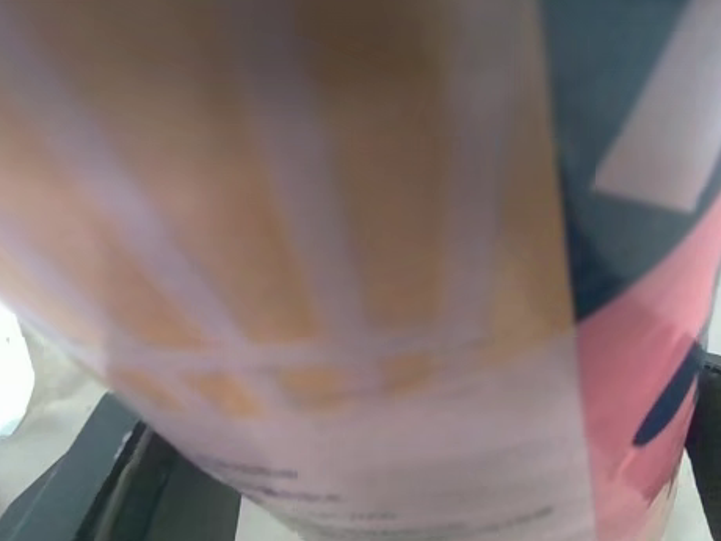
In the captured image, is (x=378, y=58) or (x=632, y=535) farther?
(x=632, y=535)

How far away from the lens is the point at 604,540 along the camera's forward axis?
6.4 centimetres

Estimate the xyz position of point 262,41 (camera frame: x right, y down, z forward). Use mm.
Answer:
(-6, -13, 37)

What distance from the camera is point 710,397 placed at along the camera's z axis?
77 mm

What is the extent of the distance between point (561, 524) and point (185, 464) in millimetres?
41

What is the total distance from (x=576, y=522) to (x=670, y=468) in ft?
0.06

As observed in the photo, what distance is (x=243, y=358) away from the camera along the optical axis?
0.05 metres

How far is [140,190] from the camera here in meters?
0.04

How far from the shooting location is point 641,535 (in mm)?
71

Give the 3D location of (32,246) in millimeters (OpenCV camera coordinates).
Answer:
(-25, -2, 49)

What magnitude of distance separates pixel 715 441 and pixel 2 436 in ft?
0.54

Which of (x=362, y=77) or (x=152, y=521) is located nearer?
(x=362, y=77)

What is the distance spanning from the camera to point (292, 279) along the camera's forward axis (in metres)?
0.05

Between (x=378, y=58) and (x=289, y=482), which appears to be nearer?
(x=378, y=58)

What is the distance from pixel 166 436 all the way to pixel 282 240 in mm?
33

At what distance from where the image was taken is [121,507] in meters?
0.06

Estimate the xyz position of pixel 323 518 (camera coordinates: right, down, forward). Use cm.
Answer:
(-0.4, 2.5, 6.1)

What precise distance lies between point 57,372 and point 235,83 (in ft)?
0.51

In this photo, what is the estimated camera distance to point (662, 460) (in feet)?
0.21

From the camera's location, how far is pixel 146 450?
0.07 meters
